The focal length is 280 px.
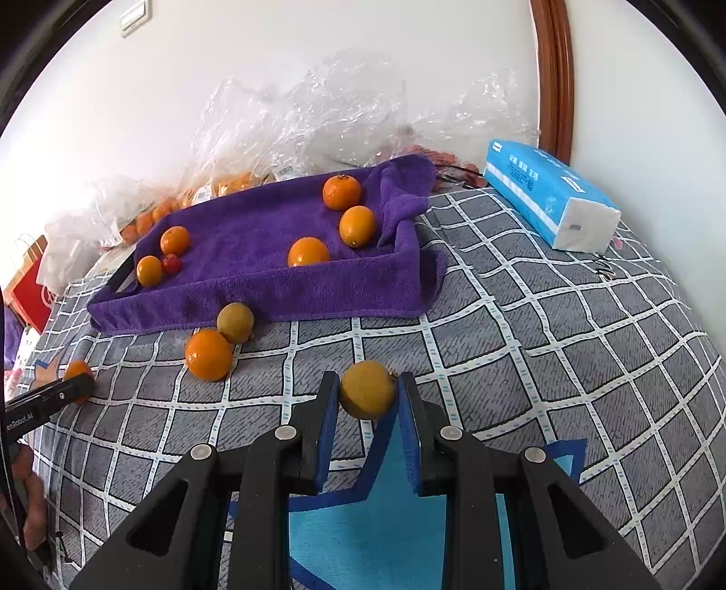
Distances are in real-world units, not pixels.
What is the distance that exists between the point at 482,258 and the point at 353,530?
0.671ft

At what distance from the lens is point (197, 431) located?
129 millimetres

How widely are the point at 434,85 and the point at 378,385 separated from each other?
50.3 centimetres

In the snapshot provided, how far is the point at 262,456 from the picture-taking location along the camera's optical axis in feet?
0.215

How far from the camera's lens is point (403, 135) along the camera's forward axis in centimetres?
32.4

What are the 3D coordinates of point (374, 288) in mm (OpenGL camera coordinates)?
(3, 12, -169)

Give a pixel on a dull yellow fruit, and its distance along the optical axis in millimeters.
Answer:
[367,390], 109 millimeters

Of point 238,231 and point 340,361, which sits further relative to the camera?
point 238,231

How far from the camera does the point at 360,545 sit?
8.3 centimetres

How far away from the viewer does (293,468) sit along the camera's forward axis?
6.7 cm

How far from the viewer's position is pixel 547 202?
0.195 meters

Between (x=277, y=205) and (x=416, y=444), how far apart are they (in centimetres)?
32.8

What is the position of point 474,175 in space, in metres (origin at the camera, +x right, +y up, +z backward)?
(0.145, 0.183, -0.333)

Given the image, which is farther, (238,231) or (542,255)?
(238,231)

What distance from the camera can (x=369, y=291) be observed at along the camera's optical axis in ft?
0.558

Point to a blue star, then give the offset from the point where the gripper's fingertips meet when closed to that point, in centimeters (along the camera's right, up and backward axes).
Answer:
(363, 522), offset (-0.3, -5.1, 3.8)

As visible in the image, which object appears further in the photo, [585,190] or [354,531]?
[585,190]

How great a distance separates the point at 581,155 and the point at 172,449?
0.670 metres

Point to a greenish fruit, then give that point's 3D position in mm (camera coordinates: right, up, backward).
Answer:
(235, 322), at (-86, -8, -167)

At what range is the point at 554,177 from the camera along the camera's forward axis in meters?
0.187
